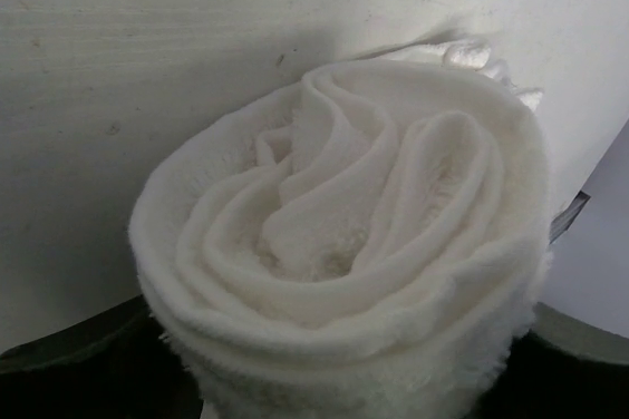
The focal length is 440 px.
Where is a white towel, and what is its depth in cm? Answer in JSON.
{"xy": [341, 243], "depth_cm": 8.4}
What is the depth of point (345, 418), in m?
0.066
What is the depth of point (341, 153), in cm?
9.4
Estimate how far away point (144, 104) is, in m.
0.096
